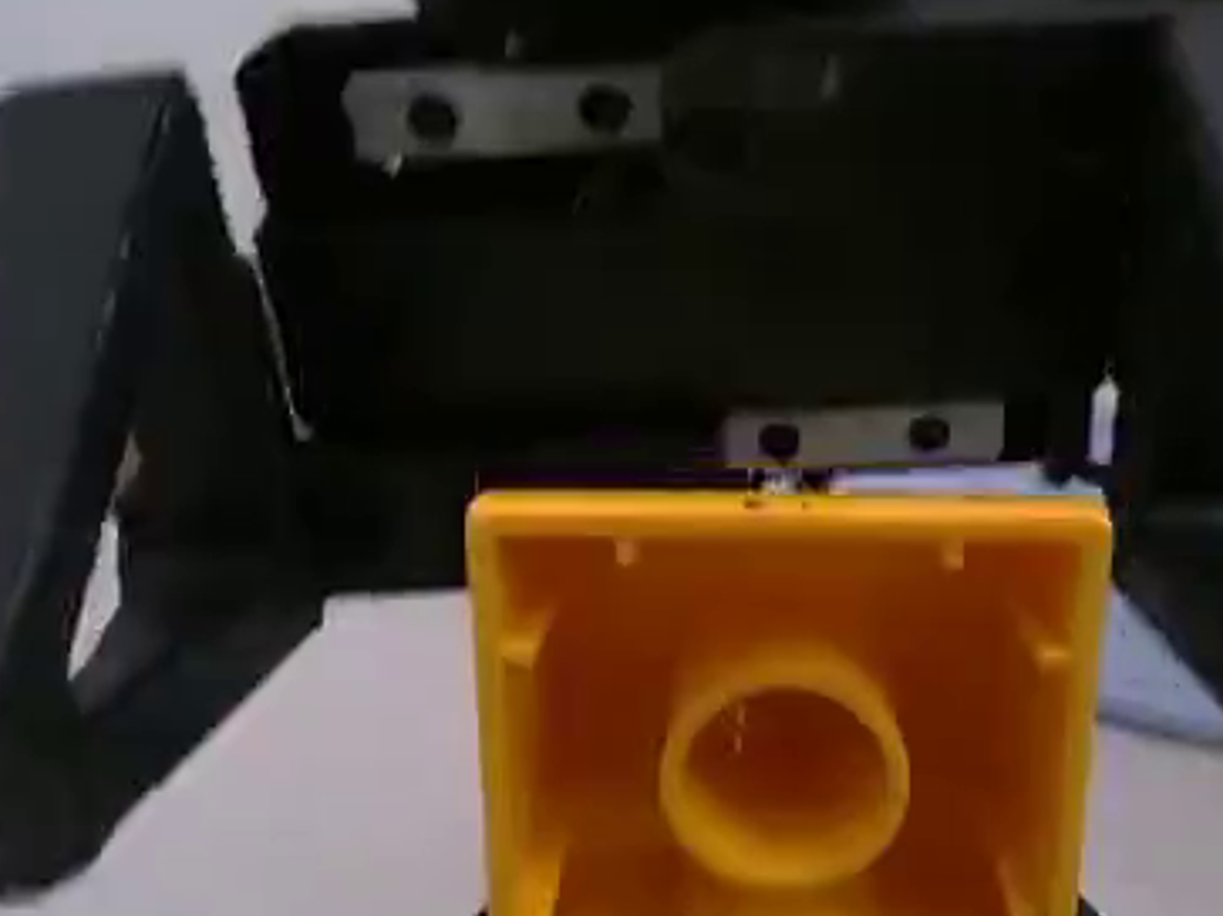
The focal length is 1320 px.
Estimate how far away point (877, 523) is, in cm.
6.5
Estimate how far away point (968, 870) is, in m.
0.08
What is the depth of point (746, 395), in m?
0.16
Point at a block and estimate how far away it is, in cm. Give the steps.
Pixel: (796, 904)
Opposite edges: (490, 884), (1076, 884)
Size in pixels = 1076 - 490 = 586 px
Physical size: about 3.1 cm
Distance = focal length * physical size / size in pixels = 1320 * 3.1 / 586 = 7.0 cm
